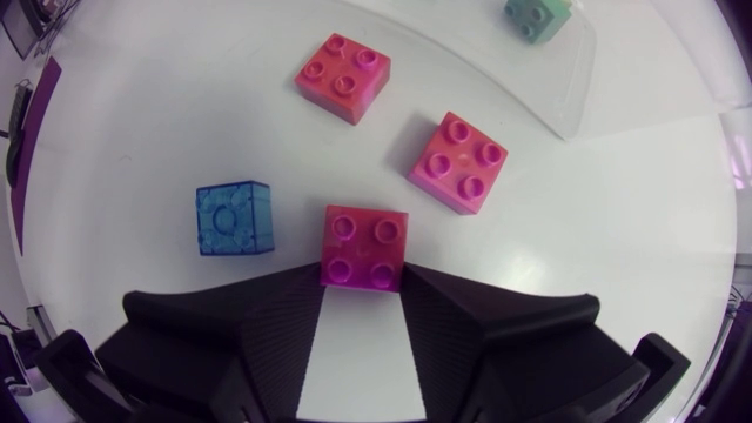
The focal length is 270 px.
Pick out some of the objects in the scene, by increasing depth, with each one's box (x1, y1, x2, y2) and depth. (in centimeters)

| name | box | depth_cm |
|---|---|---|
| pink toy brick | [321, 206, 408, 291] | 9.6 |
| green toy brick | [504, 0, 571, 45] | 10.0 |
| pink toy brick | [408, 113, 508, 215] | 10.1 |
| pink toy brick | [295, 33, 390, 125] | 10.2 |
| transparent blue toy brick | [196, 181, 275, 256] | 10.4 |
| clear plastic tray | [341, 0, 597, 139] | 12.2 |

